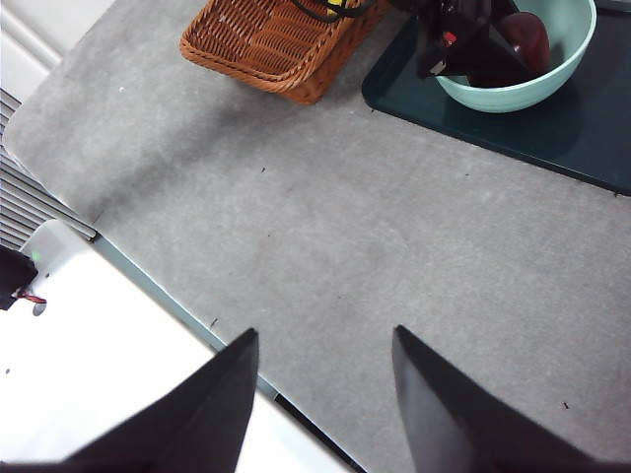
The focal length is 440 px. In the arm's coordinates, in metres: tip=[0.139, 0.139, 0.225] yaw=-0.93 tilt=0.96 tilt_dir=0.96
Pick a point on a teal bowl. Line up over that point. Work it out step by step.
Teal bowl: pixel (568, 20)
Going straight down, the gripper lands at: (453, 428)
Offset right in the picture: about 0.132 m
Offset up in the picture: about 0.276 m
Picture right, in the arm's axes = (cos(yaw), sin(yaw)) = (cos(-0.93), sin(-0.93)) = (0.598, -0.802)
Picture up, in the arm's axes = (-sin(yaw), cos(yaw)) = (0.802, 0.598)
Move = offset right * picture right + offset up * picture up = 0.132 * (0.598, -0.802) + 0.276 * (0.802, 0.598) = (0.300, 0.059) m
Goal = tip + move = (0.139, 0.139) + (0.300, 0.059) = (0.439, 0.198) m
Distance to move = sqrt(0.300^2 + 0.059^2) = 0.306 m
Already lined up (within 0.02 m)? 0.306 >= 0.02, so no
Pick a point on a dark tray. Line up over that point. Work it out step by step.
Dark tray: pixel (575, 133)
Going straight down, the gripper lands at: (453, 428)
Offset right in the picture: about 0.119 m
Offset up in the picture: about 0.200 m
Picture right, in the arm's axes = (cos(yaw), sin(yaw)) = (cos(-0.93), sin(-0.93)) = (0.598, -0.802)
Picture up, in the arm's axes = (-sin(yaw), cos(yaw)) = (0.802, 0.598)
Move = offset right * picture right + offset up * picture up = 0.119 * (0.598, -0.802) + 0.200 * (0.802, 0.598) = (0.232, 0.024) m
Goal = tip + move = (0.139, 0.139) + (0.232, 0.024) = (0.371, 0.163) m
Distance to move = sqrt(0.232^2 + 0.024^2) = 0.233 m
Already lined up (within 0.02 m)? 0.233 >= 0.02, so no
